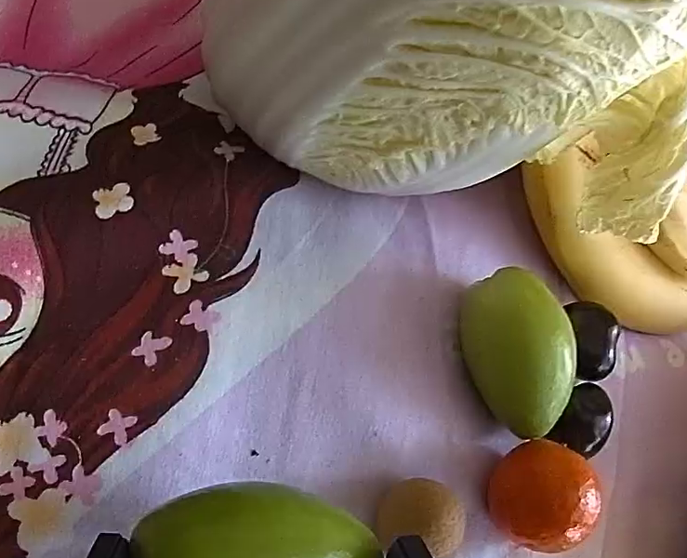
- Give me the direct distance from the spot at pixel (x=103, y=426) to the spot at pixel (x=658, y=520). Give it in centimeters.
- Best guess: 21.9cm.
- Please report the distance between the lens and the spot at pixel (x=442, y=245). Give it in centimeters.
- Approximately 20.6cm.
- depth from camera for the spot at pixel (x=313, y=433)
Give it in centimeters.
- Its depth is about 16.2cm.
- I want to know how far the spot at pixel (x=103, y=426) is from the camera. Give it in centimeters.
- It's roughly 14.0cm from the lens.
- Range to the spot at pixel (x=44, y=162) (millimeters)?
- Somewhere near 166mm.
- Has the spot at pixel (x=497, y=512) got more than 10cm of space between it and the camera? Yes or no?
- Yes
